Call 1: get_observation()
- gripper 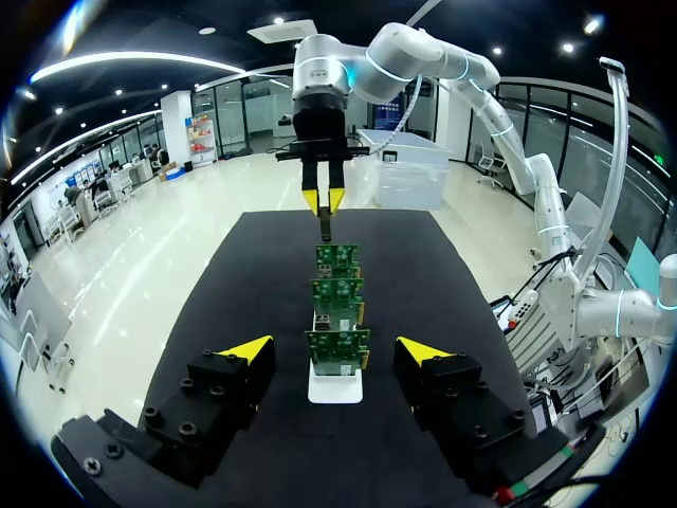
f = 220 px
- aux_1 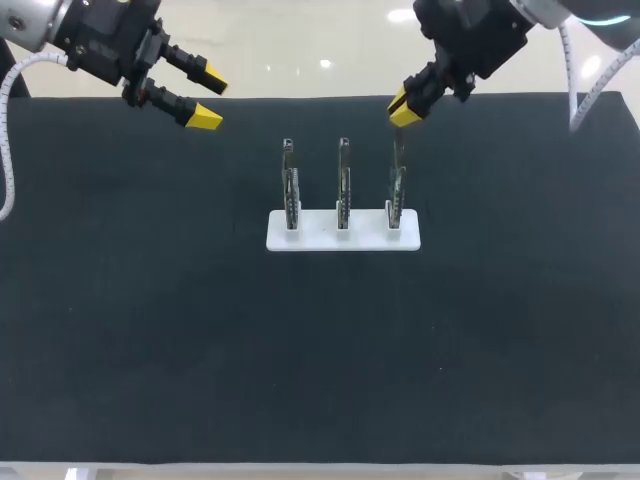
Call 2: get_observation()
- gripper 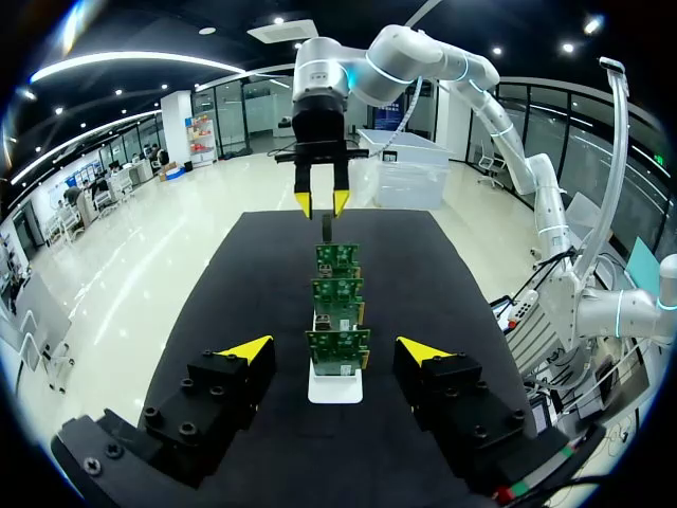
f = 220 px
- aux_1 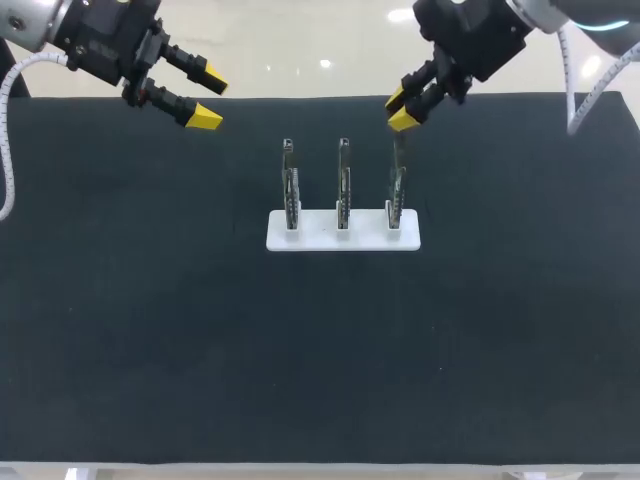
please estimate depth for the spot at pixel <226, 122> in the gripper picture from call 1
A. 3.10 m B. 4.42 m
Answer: B.
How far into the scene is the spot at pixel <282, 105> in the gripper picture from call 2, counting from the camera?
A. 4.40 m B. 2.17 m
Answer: A.
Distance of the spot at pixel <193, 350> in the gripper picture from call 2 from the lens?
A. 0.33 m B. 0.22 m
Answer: A.
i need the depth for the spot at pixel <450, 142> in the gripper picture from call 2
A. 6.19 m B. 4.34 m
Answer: B.
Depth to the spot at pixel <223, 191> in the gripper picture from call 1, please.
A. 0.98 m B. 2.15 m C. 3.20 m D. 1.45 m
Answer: C.
